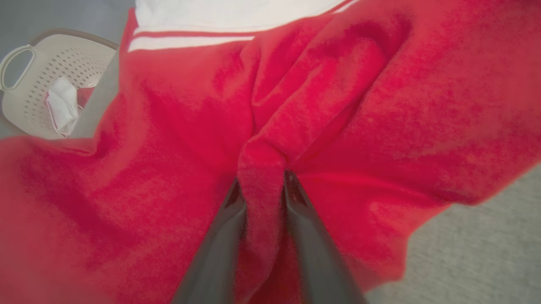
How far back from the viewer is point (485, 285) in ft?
0.280

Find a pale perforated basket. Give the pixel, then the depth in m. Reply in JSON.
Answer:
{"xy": [42, 67], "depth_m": 0.429}

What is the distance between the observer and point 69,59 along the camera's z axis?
17.04 inches

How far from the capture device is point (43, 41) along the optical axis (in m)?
0.407

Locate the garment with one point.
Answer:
(380, 106)

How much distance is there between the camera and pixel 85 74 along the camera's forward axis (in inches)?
17.95

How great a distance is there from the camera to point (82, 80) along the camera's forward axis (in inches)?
18.14

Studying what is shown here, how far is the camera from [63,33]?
39.9 cm

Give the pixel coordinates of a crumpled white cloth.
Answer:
(62, 106)

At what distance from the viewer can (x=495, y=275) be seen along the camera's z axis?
85 millimetres

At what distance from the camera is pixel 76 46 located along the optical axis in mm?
418
